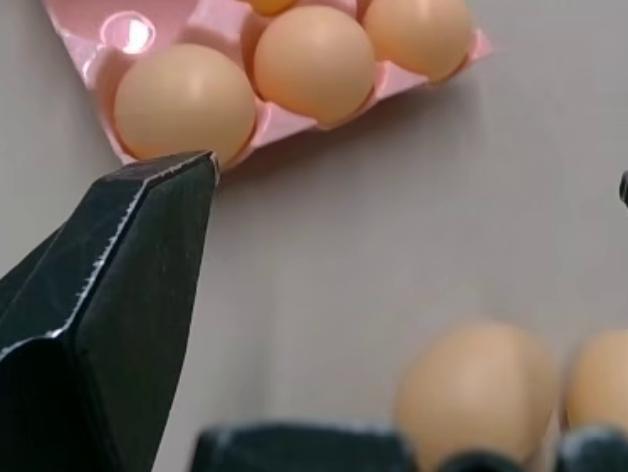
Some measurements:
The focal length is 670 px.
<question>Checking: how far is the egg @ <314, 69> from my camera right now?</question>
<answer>about 8.1 inches</answer>
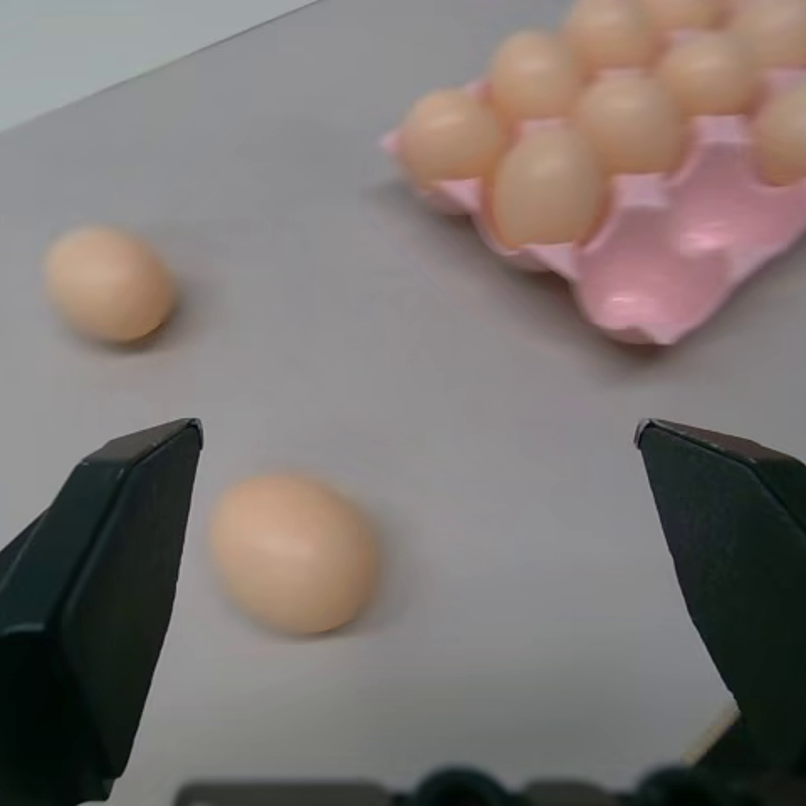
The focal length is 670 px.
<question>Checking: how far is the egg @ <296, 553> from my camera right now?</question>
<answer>about 6.2 inches</answer>
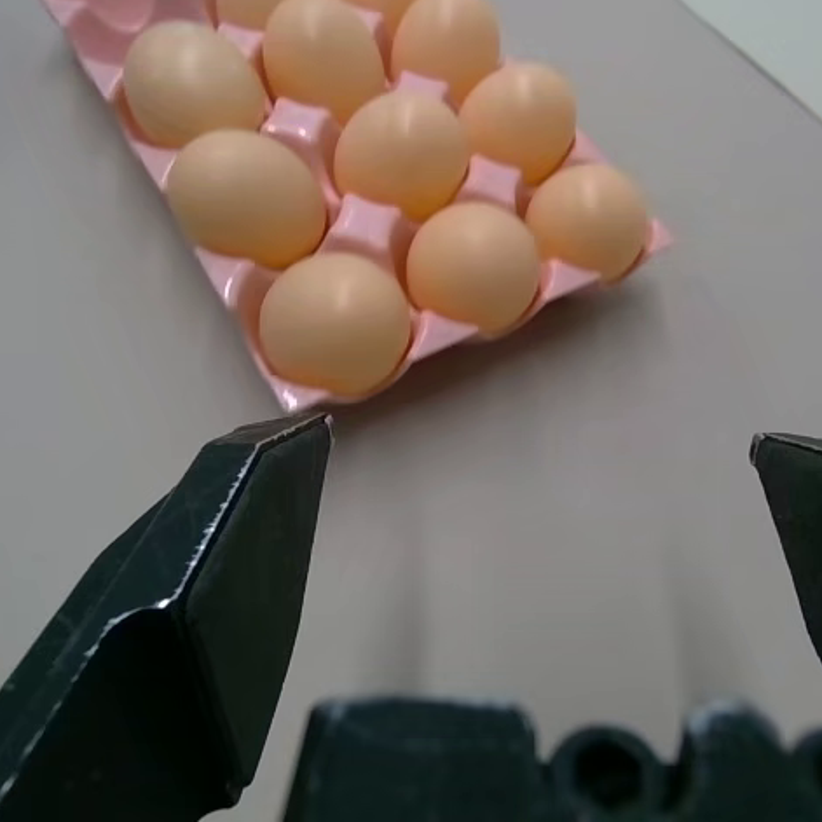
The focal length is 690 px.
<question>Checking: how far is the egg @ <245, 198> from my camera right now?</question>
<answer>about 7.4 inches</answer>
